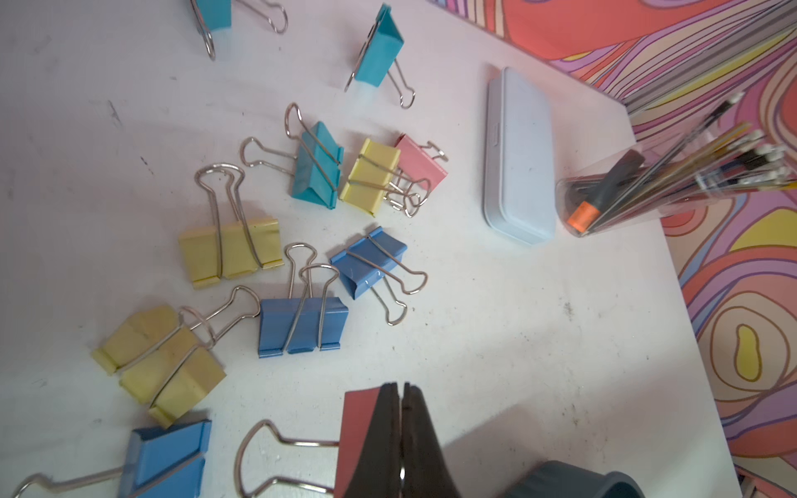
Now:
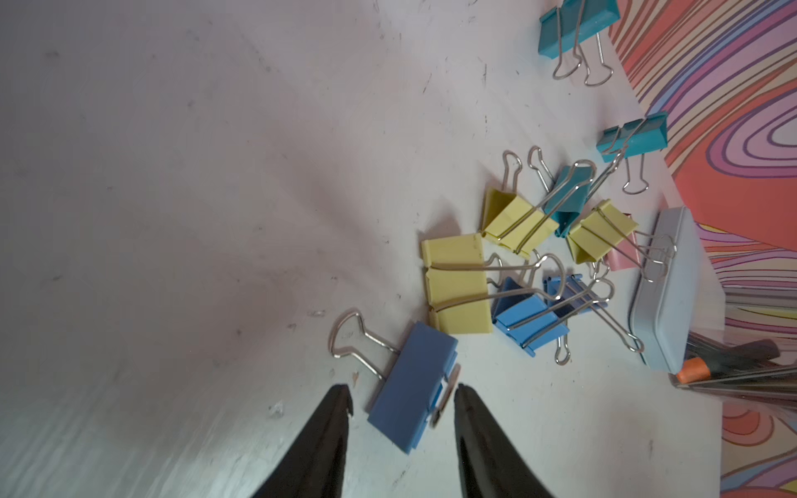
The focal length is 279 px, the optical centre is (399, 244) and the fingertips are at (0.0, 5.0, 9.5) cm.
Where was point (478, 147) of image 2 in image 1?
[151, 197]
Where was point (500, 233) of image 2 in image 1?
[215, 271]
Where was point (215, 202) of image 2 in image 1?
out of view
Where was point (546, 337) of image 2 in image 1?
[335, 321]
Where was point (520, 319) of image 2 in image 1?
[286, 330]
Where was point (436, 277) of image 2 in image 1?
[132, 374]
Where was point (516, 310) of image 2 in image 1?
[269, 328]
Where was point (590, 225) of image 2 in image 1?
[357, 176]
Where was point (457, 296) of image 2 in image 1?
[162, 380]
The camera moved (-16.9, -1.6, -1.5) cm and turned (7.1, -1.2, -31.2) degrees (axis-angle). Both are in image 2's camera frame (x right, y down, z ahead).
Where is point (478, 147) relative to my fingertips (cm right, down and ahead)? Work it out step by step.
In image 1: (151, 197)
Lens distortion: small
Without the rotation = (151, 197) rotated by (-7.1, 1.2, 31.2) degrees = (218, 118)
Disparity in x = 218 − 478 = -260 px
Pixels from centre = 218 − 399 = -181 px
Depth = (focal length × move right − pixels from centre × move ahead) ÷ disparity = (279 × (-16.9) − (-181) × (-1.5)) ÷ (-260) = (-4715.1 − 271.5) ÷ (-260) = -4986.6 ÷ (-260) = 19.2 cm
Right of the camera ≈ 5.5 cm
Down from the camera ≈ -6.3 cm
From the fingertips = (right, down, depth) − fingertips = (5.5, -6.3, 19.2) − (0.0, 5.0, 9.5) = (5.5, -11.3, 9.7) cm
If I closed now, would that point be between the fingertips? no
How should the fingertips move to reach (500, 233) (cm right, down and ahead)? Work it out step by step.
In image 1: (215, 271)
Lens distortion: small
Without the rotation = (215, 271) rotated by (-7.1, 1.2, 31.2) degrees = (227, 207)
Disparity in x = 227 − 500 = -273 px
Pixels from centre = 227 − 399 = -172 px
Depth = (focal length × move right − pixels from centre × move ahead) ÷ disparity = (279 × (-16.9) − (-172) × (-1.5)) ÷ (-273) = (-4715.1 − 258) ÷ (-273) = -4973.1 ÷ (-273) = 18.2 cm
Right of the camera = (x − centre x) × depth ÷ focal length = (500 − 399) × 18.2 ÷ 279 = 6.6 cm
Down from the camera = (y − centre y) × depth ÷ focal length = (233 − 244) × 18.2 ÷ 279 = -0.7 cm
From the fingertips = (right, down, depth) − fingertips = (6.6, -0.7, 18.2) − (0.0, 5.0, 9.5) = (6.6, -5.7, 8.7) cm
If I closed now, would that point be between the fingertips? no
